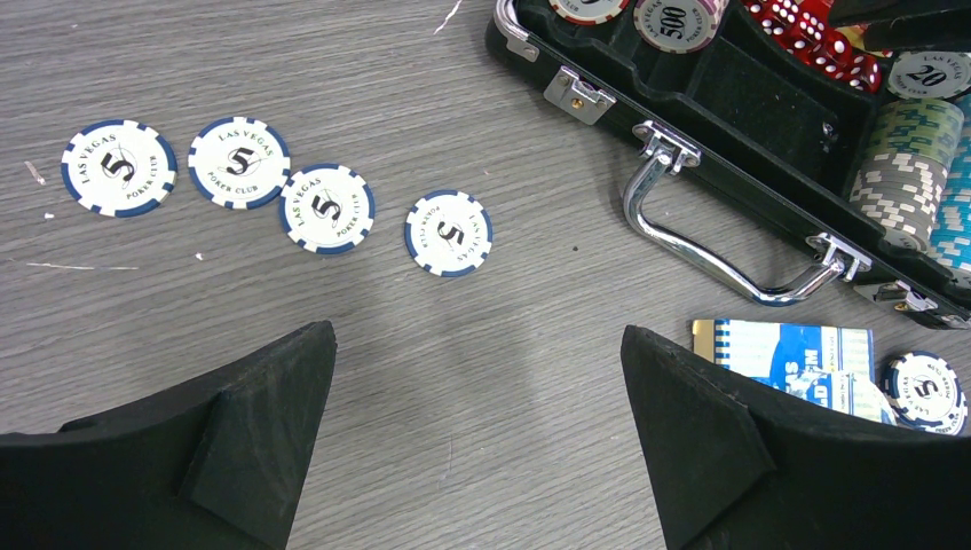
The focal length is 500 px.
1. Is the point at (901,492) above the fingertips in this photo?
No.
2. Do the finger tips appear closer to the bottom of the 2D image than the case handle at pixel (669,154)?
Yes.
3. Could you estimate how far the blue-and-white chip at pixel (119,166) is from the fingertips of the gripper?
Approx. 16.3 centimetres.
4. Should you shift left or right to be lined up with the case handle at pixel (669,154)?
Right.
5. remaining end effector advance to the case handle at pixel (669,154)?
Approx. 10.5 centimetres.
